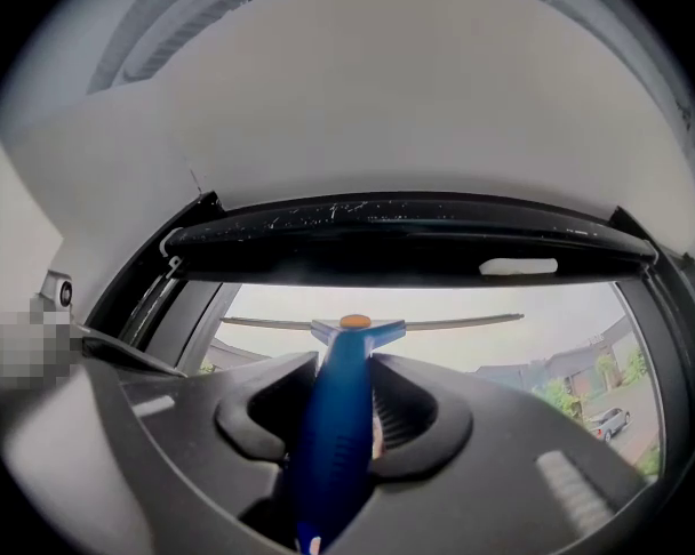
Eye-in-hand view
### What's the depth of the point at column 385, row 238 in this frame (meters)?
0.117 m

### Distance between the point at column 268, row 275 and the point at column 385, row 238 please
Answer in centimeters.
10.0 cm

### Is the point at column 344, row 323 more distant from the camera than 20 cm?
No

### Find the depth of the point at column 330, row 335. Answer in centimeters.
11.9 cm

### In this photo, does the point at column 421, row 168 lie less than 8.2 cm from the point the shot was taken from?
No

